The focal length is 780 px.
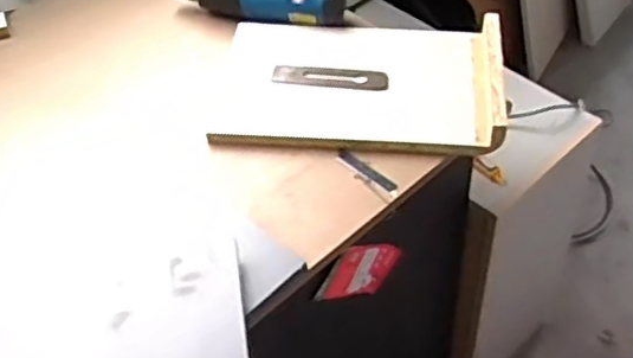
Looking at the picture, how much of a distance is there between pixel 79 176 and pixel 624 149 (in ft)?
4.705

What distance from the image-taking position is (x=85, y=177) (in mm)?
1009

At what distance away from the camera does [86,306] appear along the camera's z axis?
0.837m

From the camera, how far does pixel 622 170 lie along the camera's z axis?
185.9 centimetres

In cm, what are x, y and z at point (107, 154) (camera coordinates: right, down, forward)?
(-26.8, -3.2, 103.1)

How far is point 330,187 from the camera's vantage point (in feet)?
3.190

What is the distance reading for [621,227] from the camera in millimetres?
1837

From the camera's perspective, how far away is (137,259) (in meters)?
0.866

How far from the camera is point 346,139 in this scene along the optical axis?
101.5 cm

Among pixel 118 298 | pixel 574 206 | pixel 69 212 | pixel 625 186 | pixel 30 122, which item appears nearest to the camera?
pixel 118 298

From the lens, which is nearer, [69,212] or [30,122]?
[69,212]

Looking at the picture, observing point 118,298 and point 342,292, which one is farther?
point 342,292

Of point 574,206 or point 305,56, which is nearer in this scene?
point 305,56

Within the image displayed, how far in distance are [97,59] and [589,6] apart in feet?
5.060

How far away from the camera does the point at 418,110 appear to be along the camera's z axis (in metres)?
1.031

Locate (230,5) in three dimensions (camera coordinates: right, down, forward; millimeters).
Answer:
(-129, -260, 1176)

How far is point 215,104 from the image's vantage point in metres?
1.070

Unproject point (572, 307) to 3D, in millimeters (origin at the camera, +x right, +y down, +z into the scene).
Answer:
(550, 277, 1665)

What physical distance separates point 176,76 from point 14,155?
23.5 cm

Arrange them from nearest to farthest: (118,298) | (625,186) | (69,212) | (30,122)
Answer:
(118,298) → (69,212) → (30,122) → (625,186)

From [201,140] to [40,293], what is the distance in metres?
0.276

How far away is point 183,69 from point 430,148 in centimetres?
37.7

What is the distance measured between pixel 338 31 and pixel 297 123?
189mm
